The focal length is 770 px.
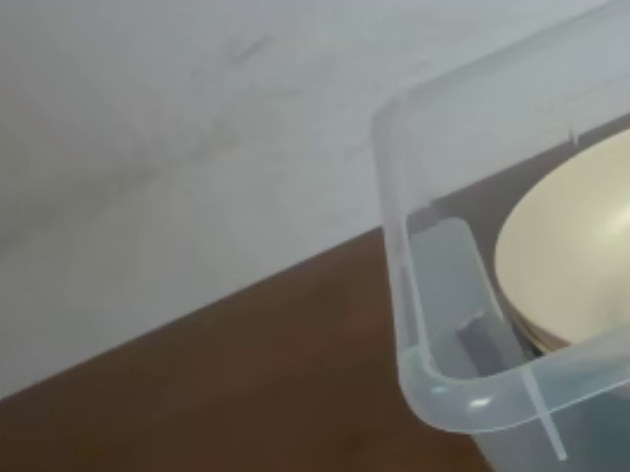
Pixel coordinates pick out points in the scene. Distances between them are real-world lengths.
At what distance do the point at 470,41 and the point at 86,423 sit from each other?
1.333 feet

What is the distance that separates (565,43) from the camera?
1.300ft

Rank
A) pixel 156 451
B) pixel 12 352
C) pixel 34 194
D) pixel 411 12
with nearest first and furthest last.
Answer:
pixel 156 451
pixel 411 12
pixel 34 194
pixel 12 352

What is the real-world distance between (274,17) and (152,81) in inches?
4.10

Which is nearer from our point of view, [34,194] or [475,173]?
[475,173]

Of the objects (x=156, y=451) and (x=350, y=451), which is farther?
(x=156, y=451)

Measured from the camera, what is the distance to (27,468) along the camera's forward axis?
1.869 ft

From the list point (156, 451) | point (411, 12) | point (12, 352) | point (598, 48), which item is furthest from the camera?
point (12, 352)

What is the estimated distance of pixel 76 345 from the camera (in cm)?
69.0

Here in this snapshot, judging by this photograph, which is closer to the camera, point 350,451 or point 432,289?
point 432,289

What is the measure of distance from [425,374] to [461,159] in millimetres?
251

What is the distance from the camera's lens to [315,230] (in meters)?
0.643

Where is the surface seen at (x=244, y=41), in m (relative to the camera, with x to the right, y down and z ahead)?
(-0.049, -0.143, 0.587)

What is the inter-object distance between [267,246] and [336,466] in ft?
0.913

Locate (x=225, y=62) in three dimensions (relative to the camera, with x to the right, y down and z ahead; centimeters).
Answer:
(-6.4, -12.8, 59.4)

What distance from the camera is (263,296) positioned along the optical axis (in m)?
0.636

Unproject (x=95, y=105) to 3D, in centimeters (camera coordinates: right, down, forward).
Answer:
(-16.2, -9.7, 61.0)

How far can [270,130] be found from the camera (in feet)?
2.008

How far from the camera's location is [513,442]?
0.177 meters

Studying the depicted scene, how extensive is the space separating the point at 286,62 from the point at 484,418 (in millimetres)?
456

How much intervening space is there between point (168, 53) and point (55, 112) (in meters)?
0.099

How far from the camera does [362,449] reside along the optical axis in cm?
40.2

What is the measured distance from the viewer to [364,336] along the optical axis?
0.502 meters
